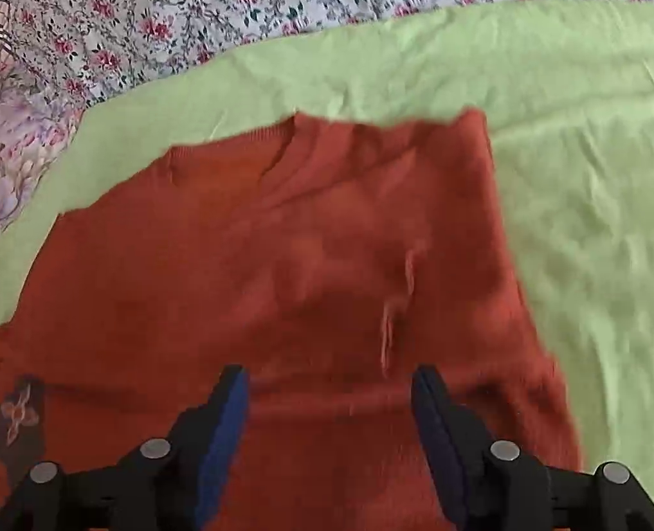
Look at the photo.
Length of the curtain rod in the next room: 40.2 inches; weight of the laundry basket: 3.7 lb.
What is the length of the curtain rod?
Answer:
40.2 inches
distance the sweater seen at [281, 260] and the spot at [488, 96]
Write numbers in words.
Answer:
Two hundred ten millimetres
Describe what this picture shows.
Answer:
A rust-red sweater lies on a light green sheet with floral fabric behind it, and two dark gripper fingers reach in from the bottom.
What's the depth to the sweater seen at [281, 260]? Write numbers in words.
Answer:
Two hundred sixty-four millimetres
Estimate the camera's range to the spot at [488, 96]. Write numbers in words.
Answer:
Two hundred eighty-one millimetres
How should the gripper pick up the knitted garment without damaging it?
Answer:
Pinch a fold of the fabric gently and lift slowly so the knit doesn't snag or stretch.
